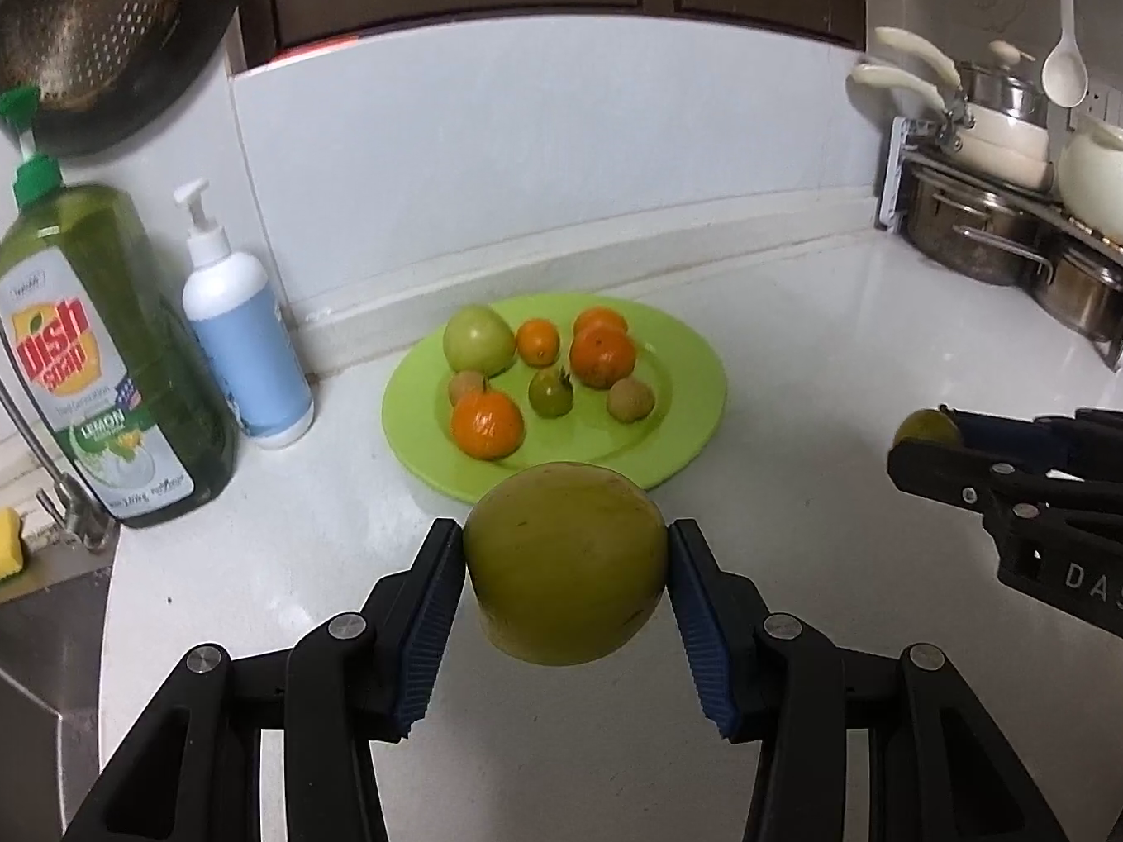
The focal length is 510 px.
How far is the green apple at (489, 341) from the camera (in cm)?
34.5
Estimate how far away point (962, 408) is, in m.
0.298
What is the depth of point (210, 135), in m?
0.253
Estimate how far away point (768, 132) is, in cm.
45.6
